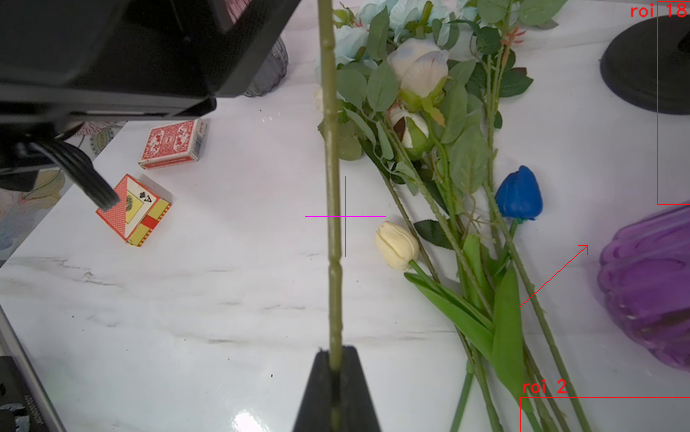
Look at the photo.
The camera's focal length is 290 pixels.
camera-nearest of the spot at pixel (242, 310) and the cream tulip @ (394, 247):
cream tulip @ (394, 247)
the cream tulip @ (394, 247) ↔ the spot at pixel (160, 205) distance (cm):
32.0
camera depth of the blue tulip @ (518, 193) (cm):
25.3
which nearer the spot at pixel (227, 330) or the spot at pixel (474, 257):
spot at pixel (474, 257)
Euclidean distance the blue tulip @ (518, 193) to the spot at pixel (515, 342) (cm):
11.4
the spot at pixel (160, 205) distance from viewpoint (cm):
37.8
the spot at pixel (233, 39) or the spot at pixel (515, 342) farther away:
spot at pixel (515, 342)
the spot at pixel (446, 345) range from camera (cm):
25.1
